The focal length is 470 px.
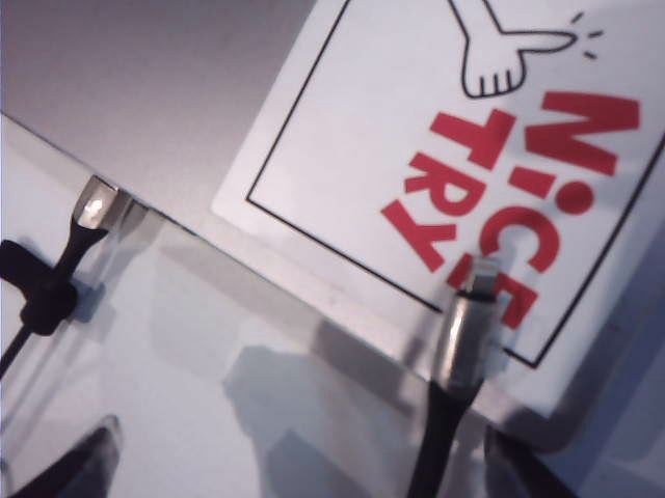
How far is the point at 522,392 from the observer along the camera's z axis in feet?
0.294

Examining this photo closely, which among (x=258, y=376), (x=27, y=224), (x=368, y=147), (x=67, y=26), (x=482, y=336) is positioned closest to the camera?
(x=482, y=336)

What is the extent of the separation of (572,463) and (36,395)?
0.162 metres

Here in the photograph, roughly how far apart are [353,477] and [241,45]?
11.5 cm

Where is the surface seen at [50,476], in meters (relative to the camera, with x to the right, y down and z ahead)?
(-0.048, 0.038, 0.078)

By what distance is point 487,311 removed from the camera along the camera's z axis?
84 millimetres

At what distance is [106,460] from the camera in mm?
87

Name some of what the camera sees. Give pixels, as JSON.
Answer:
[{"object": "charging cable", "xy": [449, 414]}]

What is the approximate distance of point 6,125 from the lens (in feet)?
0.619

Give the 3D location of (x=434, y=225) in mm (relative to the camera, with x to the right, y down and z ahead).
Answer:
(20, -5, 100)

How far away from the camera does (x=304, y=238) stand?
111mm

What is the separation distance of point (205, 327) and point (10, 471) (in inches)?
3.57

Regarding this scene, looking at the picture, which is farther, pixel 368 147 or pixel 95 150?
pixel 95 150

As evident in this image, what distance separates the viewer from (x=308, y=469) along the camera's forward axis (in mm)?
122

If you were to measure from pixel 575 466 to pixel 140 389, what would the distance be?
11.9cm

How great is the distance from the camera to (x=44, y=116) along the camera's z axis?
150 mm

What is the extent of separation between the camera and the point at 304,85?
117mm

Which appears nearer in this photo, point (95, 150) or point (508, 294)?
point (508, 294)
